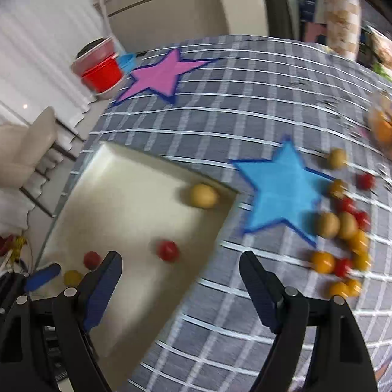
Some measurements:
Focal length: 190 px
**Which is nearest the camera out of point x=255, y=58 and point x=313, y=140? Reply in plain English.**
Point x=313, y=140 is nearer the lens.

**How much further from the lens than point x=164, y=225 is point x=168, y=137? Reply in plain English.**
I'd say 1.8 inches.

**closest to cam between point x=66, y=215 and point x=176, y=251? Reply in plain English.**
The nearer one is point x=176, y=251.

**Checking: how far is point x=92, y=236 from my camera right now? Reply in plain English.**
That's 8.5 inches.

